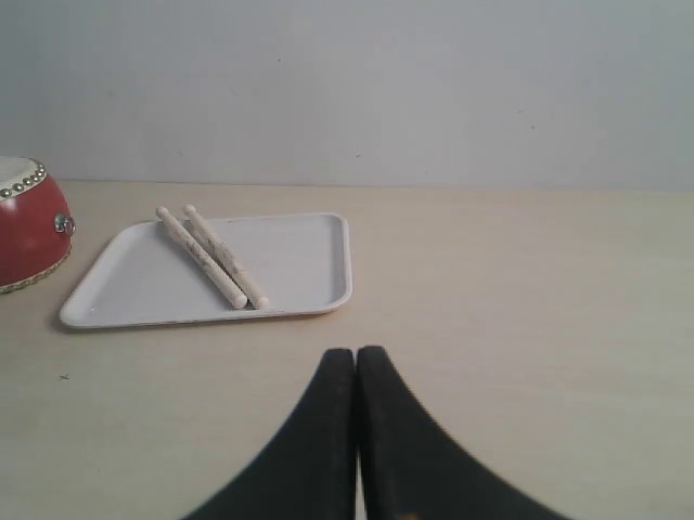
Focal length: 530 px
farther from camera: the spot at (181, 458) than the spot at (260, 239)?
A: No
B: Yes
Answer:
A
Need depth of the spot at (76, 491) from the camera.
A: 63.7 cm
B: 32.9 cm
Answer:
B
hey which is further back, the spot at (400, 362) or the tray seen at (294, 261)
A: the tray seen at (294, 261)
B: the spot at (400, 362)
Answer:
A
